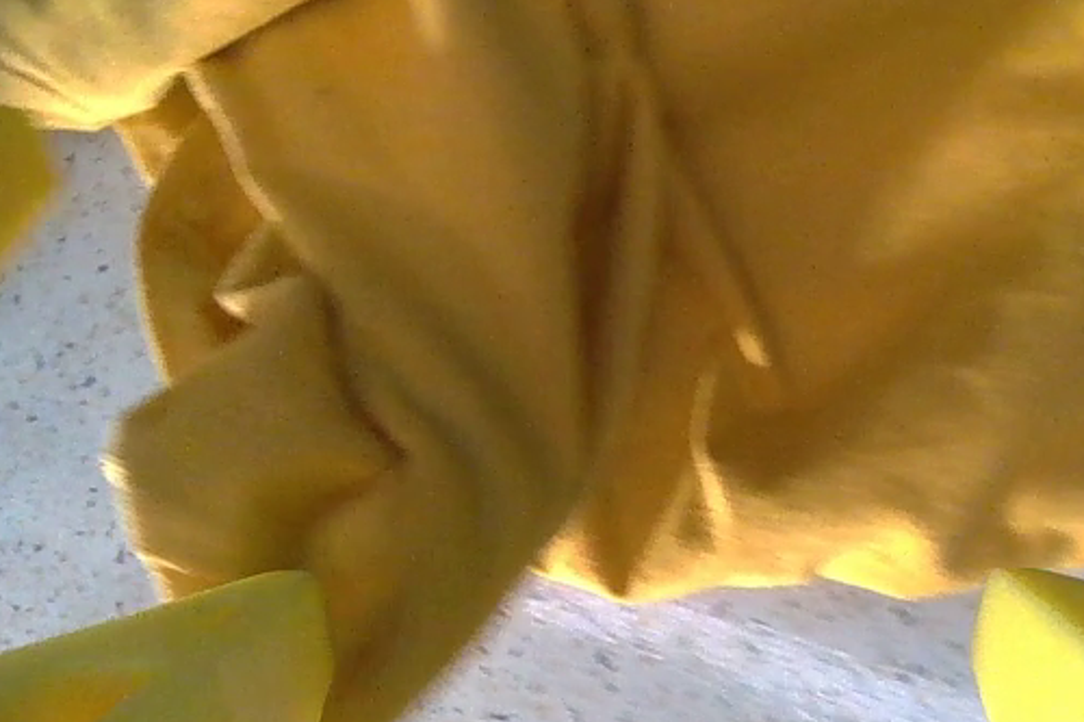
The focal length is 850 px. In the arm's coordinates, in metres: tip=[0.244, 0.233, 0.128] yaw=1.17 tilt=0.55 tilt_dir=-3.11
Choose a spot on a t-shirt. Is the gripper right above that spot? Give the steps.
T-shirt: at (809, 96)
Where the gripper would land: (759, 471)
Offset right in the image: about 0.013 m
Offset up in the image: about 0.083 m
Image right, in the arm's axes = (cos(yaw), sin(yaw)) = (cos(1.17), sin(1.17)) = (0.390, 0.921)
Image up, in the arm's axes = (-sin(yaw), cos(yaw)) = (-0.921, 0.390)
Move = offset right * image right + offset up * image up = 0.013 * (0.390, 0.921) + 0.083 * (-0.921, 0.390) = (-0.071, 0.044) m
Target = tip + move = (0.244, 0.233) + (-0.071, 0.044) = (0.173, 0.277) m
Distance to move = sqrt((-0.071)^2 + 0.044^2) = 0.084 m
Lined up (within 0.02 m)? 0.084 >= 0.02, so no
